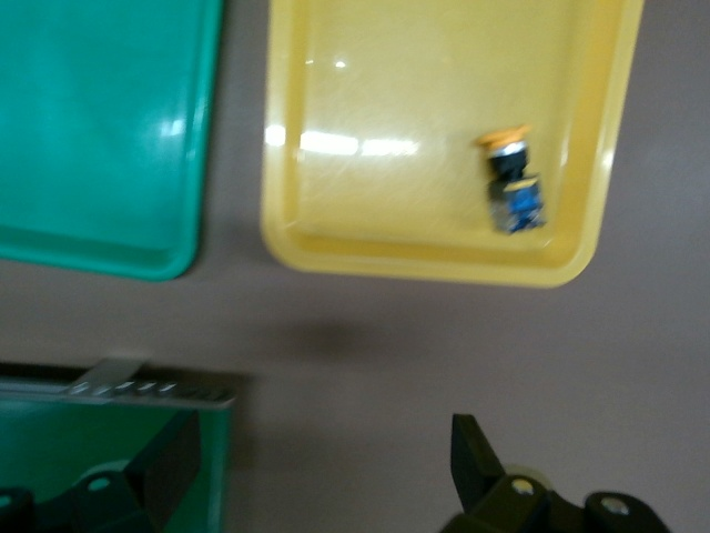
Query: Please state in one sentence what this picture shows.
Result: The picture shows coloured trays on a grey surface, one of which contains a small orange, black and blue component, with black gripper parts at the lower edge.
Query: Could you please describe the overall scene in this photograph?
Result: The photograph looks onto a plain grey surface holding a yellow tray and a green tray. A small object with an orange top, a dark middle and a blue lower part lies in the yellow tray. Black gripper parts appear along the bottom edge, and a green item with a metallic edge is partly visible at the lower left.
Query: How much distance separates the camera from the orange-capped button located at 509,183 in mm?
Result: 323 mm
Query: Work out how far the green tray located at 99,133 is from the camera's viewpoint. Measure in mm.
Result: 324 mm
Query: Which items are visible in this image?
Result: Yellow tray, green tray, small orange-topped component, black gripper parts, green item with metallic edge
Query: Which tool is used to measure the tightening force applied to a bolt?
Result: A torque wrench
